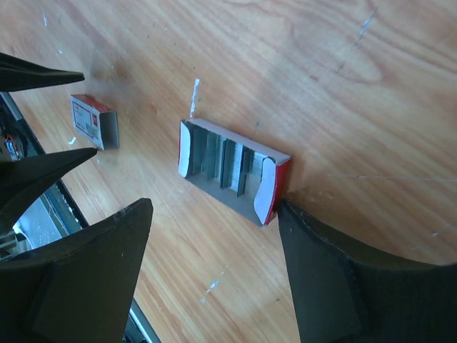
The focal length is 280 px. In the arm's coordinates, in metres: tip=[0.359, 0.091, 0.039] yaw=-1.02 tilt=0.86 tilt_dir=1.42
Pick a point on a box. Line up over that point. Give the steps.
Box: pixel (238, 171)
Spot straight below the gripper: (232, 197)
Offset right in the image ≈ 0.003 m
Offset up in the image ≈ 0.016 m
Image right, in the arm's axes = (cos(yaw), sin(yaw)) = (cos(-1.02), sin(-1.02)) = (0.523, -0.852)
Image up, in the arm's axes = (-sin(yaw), cos(yaw)) = (0.852, 0.523)
Move = offset right · image right + offset up · image up = 0.003 · (0.523, -0.852) + 0.016 · (0.852, 0.523) = (0.015, 0.006) m
Target = tip + move = (0.359, 0.091) + (0.015, 0.006) = (0.374, 0.097) m
Length of the move = √(0.015² + 0.006²) = 0.016 m
Already lined up (within 0.02 m)? 0.016 < 0.02, so yes
